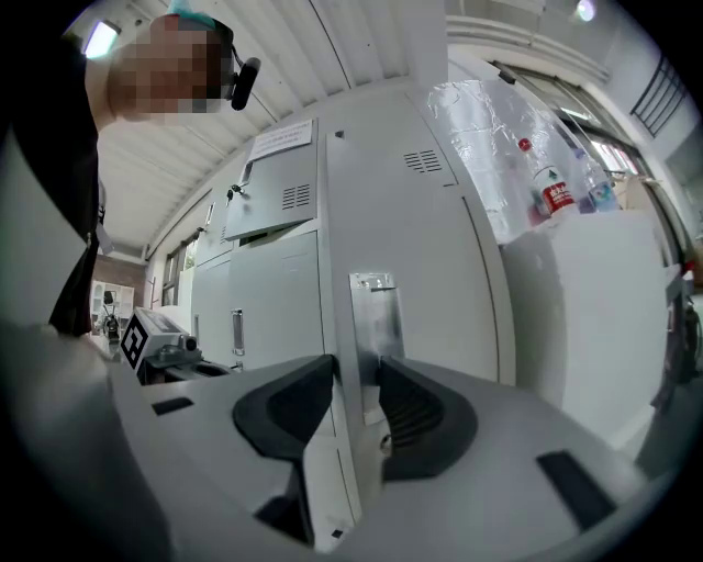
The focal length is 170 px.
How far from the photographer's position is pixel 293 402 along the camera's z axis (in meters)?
0.066

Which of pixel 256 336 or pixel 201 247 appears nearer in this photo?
pixel 256 336

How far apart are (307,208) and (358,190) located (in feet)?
0.412

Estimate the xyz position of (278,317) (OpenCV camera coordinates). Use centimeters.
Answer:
(-15.6, 8.2, 31.9)

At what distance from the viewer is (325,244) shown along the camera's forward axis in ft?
1.056

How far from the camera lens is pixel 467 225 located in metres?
0.246

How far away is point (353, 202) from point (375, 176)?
0.078 metres

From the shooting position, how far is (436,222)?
0.856 ft

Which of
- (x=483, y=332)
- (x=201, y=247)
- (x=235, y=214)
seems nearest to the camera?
(x=483, y=332)

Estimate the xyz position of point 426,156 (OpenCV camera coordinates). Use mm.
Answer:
(152, -256, 287)

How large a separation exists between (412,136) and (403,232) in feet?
0.853

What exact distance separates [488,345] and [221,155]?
8.392ft

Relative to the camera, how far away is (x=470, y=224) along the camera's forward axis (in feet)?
0.801

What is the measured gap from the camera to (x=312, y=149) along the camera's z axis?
0.391 meters

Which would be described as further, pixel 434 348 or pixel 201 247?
pixel 201 247

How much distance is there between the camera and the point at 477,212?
24.4 cm

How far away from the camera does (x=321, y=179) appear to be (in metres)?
0.360
